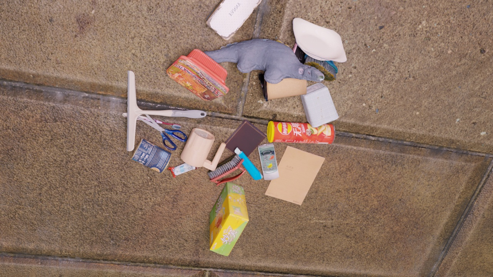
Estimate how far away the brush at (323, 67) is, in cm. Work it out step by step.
Opposite edges: (304, 63), (337, 71)
Real size parallel to the image plane ≈ 10.4 cm
Size in the image = sqrt((337 - 304)^2 + (71 - 63)^2) = 34 px
Focal length ≈ 350 px
Depth = focal length * real size / size in the image = 350 * 10.4 / 34 = 107.1 cm
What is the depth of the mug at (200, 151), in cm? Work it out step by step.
Opposite edges: (209, 131), (193, 166)
Real size parallel to the image plane ≈ 12.5 cm
Size in the image = sqrt((209 - 193)^2 + (166 - 131)^2) = 38 px
Depth = focal length * real size / size in the image = 350 * 12.5 / 38 = 115.1 cm
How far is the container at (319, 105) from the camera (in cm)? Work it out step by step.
Opposite edges: (310, 85), (325, 123)
Real size parallel to the image plane ≈ 13.1 cm
Size in the image = sqrt((325 - 310)^2 + (123 - 85)^2) = 41 px
Depth = focal length * real size / size in the image = 350 * 13.1 / 41 = 111.8 cm
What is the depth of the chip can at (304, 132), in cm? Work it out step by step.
Opposite edges: (266, 131), (335, 133)
Real size parallel to the image plane ≈ 22.7 cm
Size in the image = sqrt((335 - 266)^2 + (133 - 131)^2) = 69 px
Depth = focal length * real size / size in the image = 350 * 22.7 / 69 = 115.1 cm
